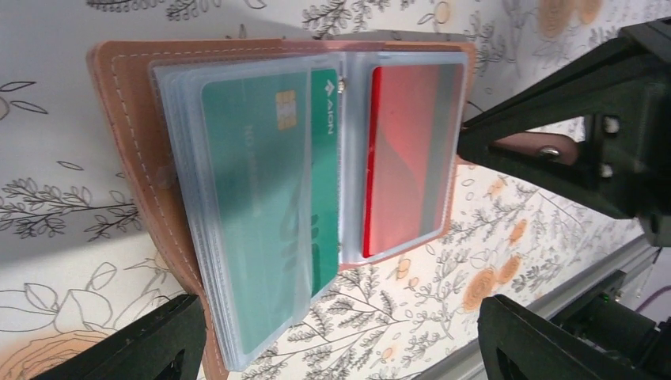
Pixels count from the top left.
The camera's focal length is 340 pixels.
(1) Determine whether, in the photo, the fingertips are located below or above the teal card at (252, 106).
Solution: Below.
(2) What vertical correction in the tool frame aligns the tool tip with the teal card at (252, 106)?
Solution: 2.1 in up.
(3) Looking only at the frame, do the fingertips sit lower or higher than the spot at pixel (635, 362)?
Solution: Higher.
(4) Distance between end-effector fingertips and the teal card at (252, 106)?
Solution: About 2.4 in.
